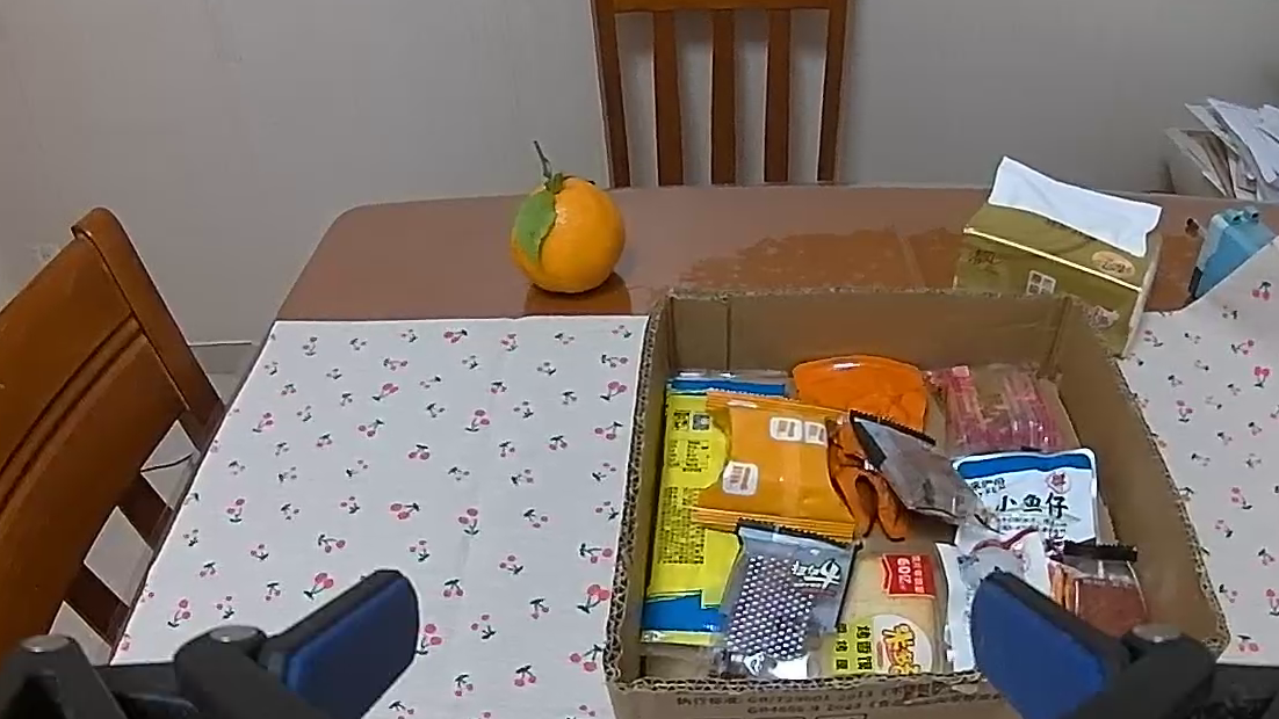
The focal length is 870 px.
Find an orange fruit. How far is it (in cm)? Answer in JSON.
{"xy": [565, 237], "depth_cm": 57.1}
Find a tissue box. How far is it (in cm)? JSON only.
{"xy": [1010, 247], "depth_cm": 54.9}
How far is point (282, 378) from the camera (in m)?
0.549
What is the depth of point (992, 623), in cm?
12.5
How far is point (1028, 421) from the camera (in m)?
0.447
